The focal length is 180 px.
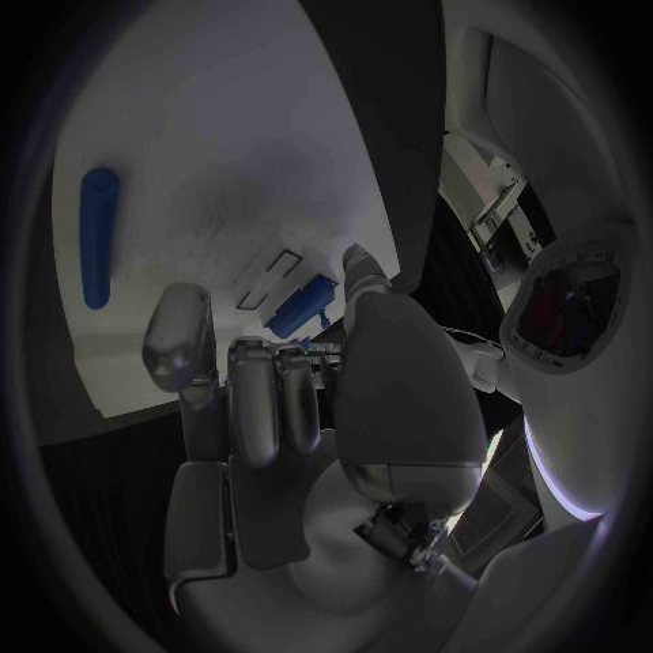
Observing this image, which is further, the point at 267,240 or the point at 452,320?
the point at 452,320

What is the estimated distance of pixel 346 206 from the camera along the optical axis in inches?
4.77

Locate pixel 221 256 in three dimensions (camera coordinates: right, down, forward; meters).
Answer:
(-0.061, -0.034, 0.100)

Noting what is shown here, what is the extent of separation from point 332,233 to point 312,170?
0.056m

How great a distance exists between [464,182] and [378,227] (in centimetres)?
127.8

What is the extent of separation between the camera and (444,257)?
43.13 inches

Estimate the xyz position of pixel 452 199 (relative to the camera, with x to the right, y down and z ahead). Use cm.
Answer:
(94.8, -73.6, 100.7)

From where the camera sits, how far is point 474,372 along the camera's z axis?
0.439 metres

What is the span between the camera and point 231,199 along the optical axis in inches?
2.97

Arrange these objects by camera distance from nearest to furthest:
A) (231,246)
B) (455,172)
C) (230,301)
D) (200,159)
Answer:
(200,159) → (231,246) → (230,301) → (455,172)

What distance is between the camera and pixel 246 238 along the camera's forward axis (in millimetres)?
101

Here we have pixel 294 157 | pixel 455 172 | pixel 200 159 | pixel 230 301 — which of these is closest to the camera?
pixel 200 159

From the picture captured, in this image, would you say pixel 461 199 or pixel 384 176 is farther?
pixel 461 199

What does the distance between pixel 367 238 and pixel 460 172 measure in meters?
1.279

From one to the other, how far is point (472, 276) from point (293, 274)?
55.37 inches

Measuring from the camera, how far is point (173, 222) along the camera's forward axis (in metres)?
0.064

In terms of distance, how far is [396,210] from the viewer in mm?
156

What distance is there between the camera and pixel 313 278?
14.1cm

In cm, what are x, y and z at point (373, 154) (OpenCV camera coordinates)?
(3.3, -8.6, 9.3)

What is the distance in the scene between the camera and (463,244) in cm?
102.0

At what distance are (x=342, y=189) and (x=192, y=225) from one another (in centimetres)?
9.0

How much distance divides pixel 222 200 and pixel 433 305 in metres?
1.367

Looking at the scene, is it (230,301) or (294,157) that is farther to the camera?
(230,301)
